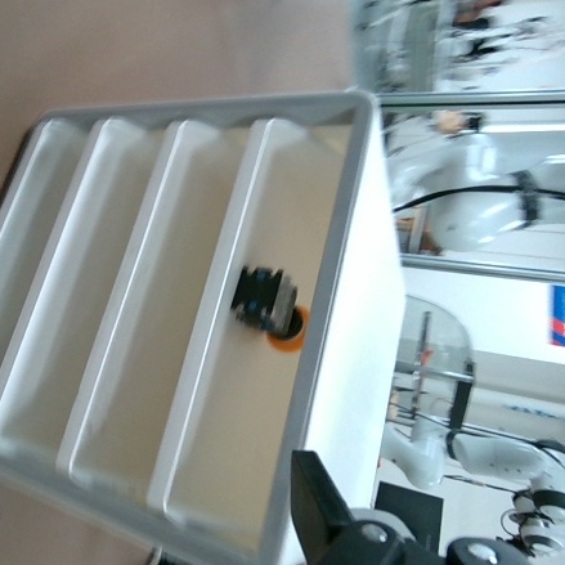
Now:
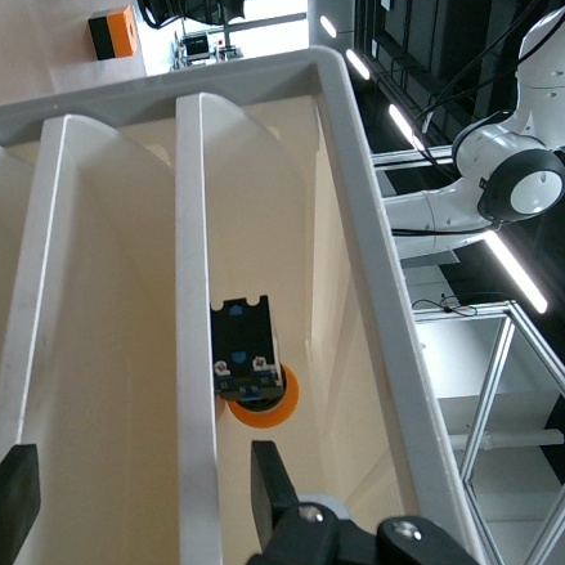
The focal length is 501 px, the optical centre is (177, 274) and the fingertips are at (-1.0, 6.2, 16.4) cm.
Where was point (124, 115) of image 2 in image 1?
[226, 121]
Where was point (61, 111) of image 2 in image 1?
[184, 116]
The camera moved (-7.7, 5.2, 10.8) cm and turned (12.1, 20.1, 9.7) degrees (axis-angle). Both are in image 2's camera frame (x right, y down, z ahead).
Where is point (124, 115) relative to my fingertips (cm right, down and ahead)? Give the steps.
Match in image 1: (226, 121)
Lens distortion: small
Without the rotation = (226, 121) rotated by (-12.1, -20.1, -9.7) degrees = (31, 237)
Shift in y = 237 - 115 = 122 px
Pixels from centre = 237 - 274 = -37 px
Depth = (focal length * move down - pixels from centre * move ahead) / shift = (501 * 5.2 - (-37) * 10.8) / 122 = (2605.2 - (-399.6)) / 122 = 3004.8 / 122 = 24.6 cm
Right of the camera = (x - centre x) * depth / focal length = (124 - 177) * 24.6 / 501 = -2.6 cm
Down from the camera = (y - centre y) * depth / focal length = (115 - 274) * 24.6 / 501 = -7.8 cm
Offset = (right, down, depth) - fingertips = (-2.6, -7.8, 24.6) - (-1.0, 6.2, 16.4) = (-1.6, -14.0, 8.2) cm
Between the fingers? no
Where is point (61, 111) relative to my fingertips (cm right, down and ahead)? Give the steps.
Match in image 1: (184, 116)
Lens distortion: small
Without the rotation = (184, 116) rotated by (-12.1, -20.1, -9.7) degrees = (-14, 237)
Shift in y = 237 - 111 = 126 px
Pixels from centre = 237 - 274 = -37 px
Depth = (focal length * move down - pixels from centre * move ahead) / shift = (501 * 5.2 - (-37) * 10.8) / 126 = (2605.2 - (-399.6)) / 126 = 3004.8 / 126 = 23.8 cm
Right of the camera = (x - centre x) * depth / focal length = (61 - 177) * 23.8 / 501 = -5.5 cm
Down from the camera = (y - centre y) * depth / focal length = (111 - 274) * 23.8 / 501 = -7.7 cm
Offset = (right, down, depth) - fingertips = (-5.5, -7.7, 23.8) - (-1.0, 6.2, 16.4) = (-4.5, -13.9, 7.4) cm
Between the fingers? no
